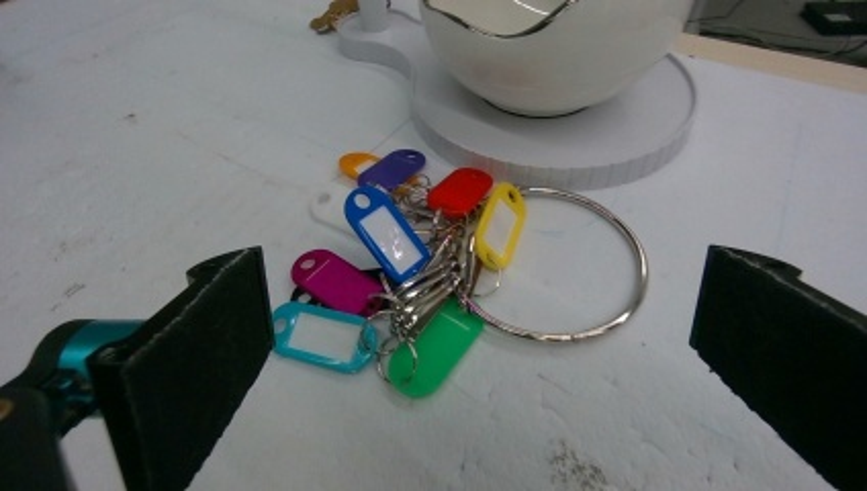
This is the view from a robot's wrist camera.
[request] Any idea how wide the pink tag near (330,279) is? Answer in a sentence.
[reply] The estimated width of the pink tag near (330,279) is 0.022 m.
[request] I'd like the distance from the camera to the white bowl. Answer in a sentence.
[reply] The distance from the camera to the white bowl is 0.190 m.
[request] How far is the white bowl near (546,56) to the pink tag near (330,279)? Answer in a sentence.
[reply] The segment joining the white bowl near (546,56) and the pink tag near (330,279) has a length of 0.133 m.
